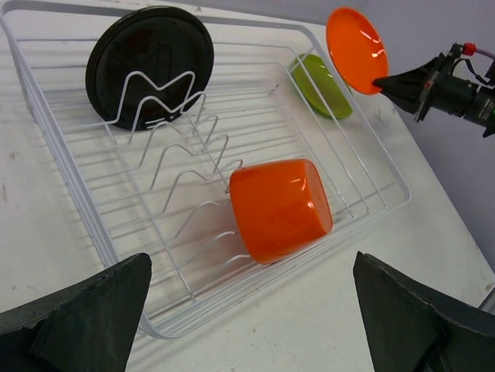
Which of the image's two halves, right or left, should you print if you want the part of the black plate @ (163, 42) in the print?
left
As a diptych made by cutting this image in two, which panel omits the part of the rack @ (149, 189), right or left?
right
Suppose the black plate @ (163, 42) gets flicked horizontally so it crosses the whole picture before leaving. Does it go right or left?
right
